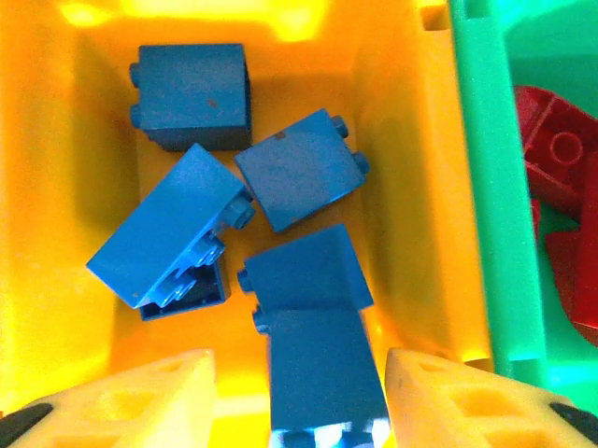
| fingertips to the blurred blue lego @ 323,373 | 0.7 cm |
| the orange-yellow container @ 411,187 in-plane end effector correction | 3.1 cm to the right; 3.8 cm up |
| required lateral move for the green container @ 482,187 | right |
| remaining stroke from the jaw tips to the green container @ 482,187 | 1.4 cm |
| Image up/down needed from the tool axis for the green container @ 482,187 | up |
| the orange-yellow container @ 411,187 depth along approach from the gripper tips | 2.9 cm |
